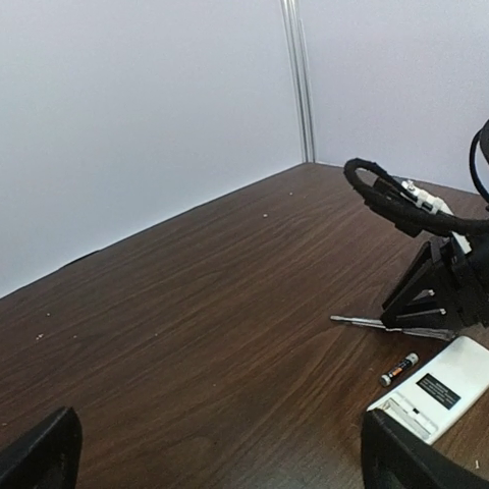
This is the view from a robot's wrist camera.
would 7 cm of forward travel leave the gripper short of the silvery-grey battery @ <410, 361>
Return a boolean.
True

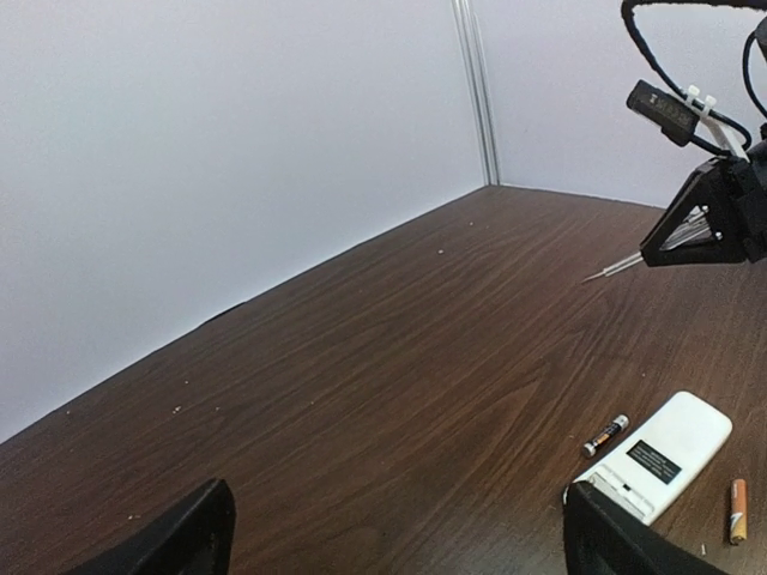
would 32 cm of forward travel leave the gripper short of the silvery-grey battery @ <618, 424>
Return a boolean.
False

